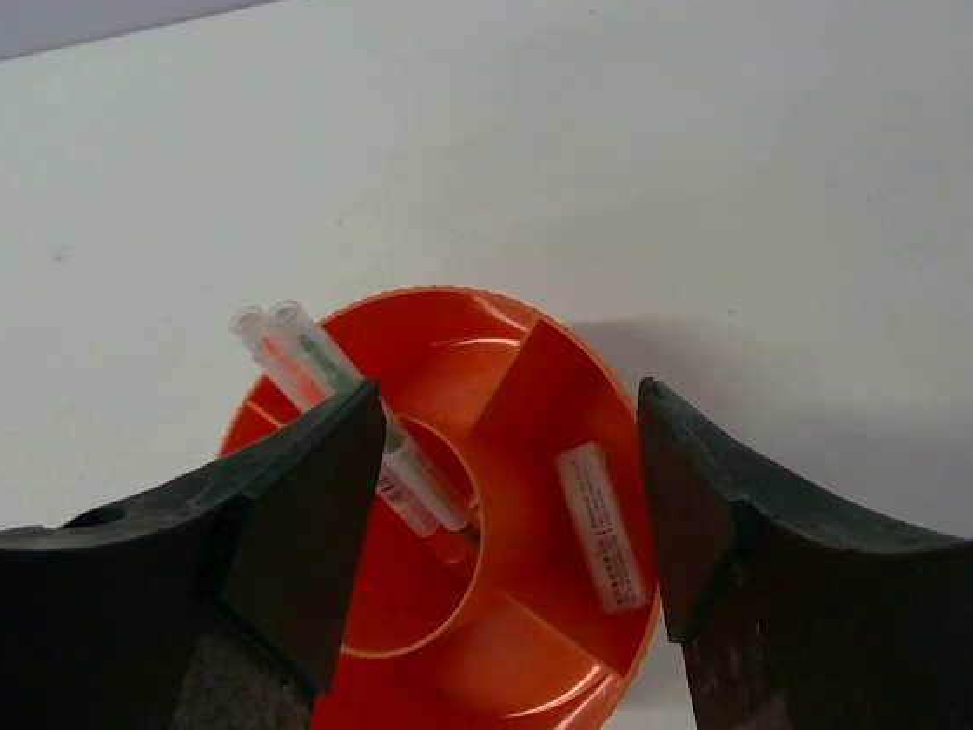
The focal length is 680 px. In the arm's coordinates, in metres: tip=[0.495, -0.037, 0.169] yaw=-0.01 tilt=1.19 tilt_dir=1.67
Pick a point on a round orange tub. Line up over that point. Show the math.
Round orange tub: pixel (497, 638)
Spot straight below the gripper: (585, 441)
Error right in the picture: about -0.036 m
Error up in the picture: about -0.066 m
Picture right, in the arm's axes = (cos(yaw), sin(yaw)) = (cos(-0.01), sin(-0.01)) = (1.000, -0.010)
Picture up, in the arm's axes = (-sin(yaw), cos(yaw)) = (0.010, 1.000)
Move = error right * picture right + error up * picture up = -0.036 * (1.000, -0.010) + (-0.066) * (0.010, 1.000) = (-0.037, -0.066) m
New position = tip + move = (0.495, -0.037) + (-0.037, -0.066) = (0.458, -0.103) m
Distance to move = sqrt((-0.037)^2 + (-0.066)^2) = 0.076 m
Lined up already (within 0.02 m)? 0.076 >= 0.02, so no
